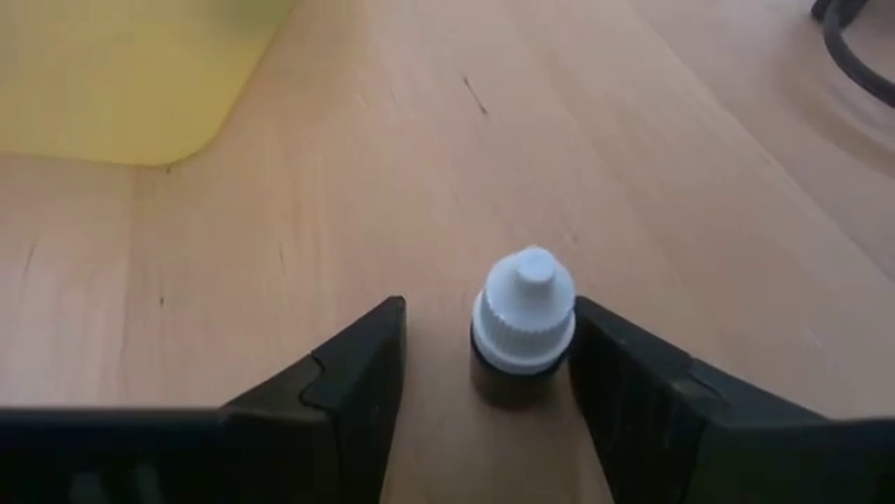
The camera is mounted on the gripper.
Question: Give the two-axis move, ignoring depth, that centers the gripper on the white cap at <523, 310>. Round it.
Answer: Right: 0 centimetres, then up: 2 centimetres

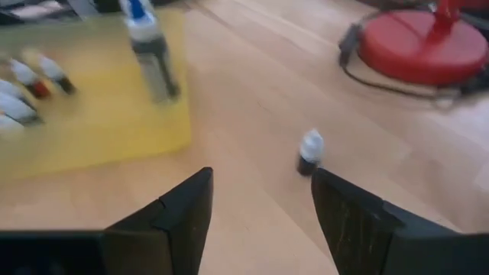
Question: Give the two-axis move, ignoring depth, that centers the gripper on the bottle at <150, 46>. Round it.
Answer: Left: 10 centimetres, then up: 5 centimetres

